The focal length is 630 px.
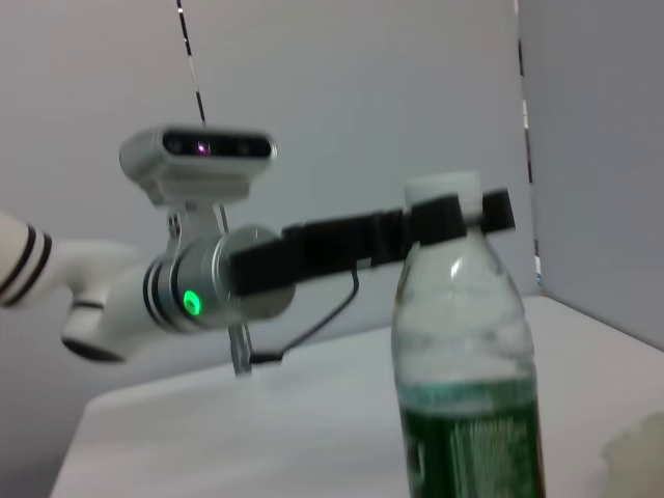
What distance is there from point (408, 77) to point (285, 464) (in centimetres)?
47.9

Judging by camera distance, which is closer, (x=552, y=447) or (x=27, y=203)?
(x=552, y=447)

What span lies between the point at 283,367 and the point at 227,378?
0.07 m

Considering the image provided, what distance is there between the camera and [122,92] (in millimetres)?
722

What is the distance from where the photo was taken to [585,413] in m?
0.55

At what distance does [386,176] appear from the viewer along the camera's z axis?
800 mm

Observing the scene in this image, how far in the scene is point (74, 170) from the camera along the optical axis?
72.8cm

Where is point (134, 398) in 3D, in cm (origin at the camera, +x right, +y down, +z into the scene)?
(-23.7, 17.2, 73.4)

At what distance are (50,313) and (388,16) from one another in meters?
0.54

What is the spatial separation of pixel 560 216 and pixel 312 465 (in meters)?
0.45

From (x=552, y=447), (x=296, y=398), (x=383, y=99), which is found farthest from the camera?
(x=383, y=99)

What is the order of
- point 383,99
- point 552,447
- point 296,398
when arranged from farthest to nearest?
point 383,99 > point 296,398 > point 552,447

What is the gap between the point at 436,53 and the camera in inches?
30.56

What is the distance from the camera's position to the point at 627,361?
0.64 meters

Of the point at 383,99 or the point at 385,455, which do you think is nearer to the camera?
the point at 385,455

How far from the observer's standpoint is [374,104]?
2.546 feet

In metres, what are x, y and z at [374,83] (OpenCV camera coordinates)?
(0.043, -0.205, 0.771)

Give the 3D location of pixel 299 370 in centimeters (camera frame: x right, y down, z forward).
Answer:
(-4.7, 14.2, 73.9)

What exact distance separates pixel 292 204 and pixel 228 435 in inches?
11.71

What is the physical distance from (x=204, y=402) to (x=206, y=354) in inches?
4.54

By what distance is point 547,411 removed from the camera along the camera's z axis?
0.56 metres

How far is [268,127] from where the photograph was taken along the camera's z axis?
0.76 m

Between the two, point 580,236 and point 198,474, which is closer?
point 198,474
